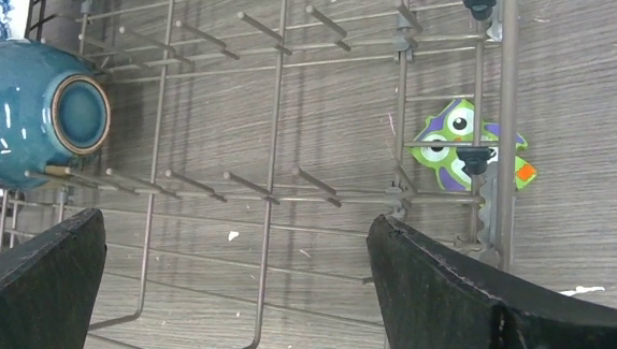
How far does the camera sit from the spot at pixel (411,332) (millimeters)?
118

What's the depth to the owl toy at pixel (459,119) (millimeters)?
306

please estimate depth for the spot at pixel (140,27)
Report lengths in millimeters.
446

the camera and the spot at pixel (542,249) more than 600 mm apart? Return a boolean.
false

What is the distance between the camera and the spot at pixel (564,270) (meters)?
0.291

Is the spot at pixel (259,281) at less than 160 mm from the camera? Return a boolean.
false

